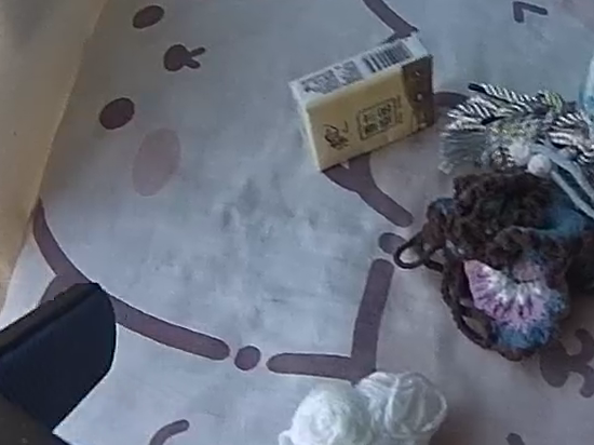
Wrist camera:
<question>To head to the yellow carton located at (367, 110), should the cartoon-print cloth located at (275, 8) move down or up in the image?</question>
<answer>Down.</answer>
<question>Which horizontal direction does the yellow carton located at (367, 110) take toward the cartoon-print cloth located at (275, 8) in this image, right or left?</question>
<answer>Left.</answer>
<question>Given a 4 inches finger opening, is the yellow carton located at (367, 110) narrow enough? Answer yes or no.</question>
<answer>Yes.</answer>
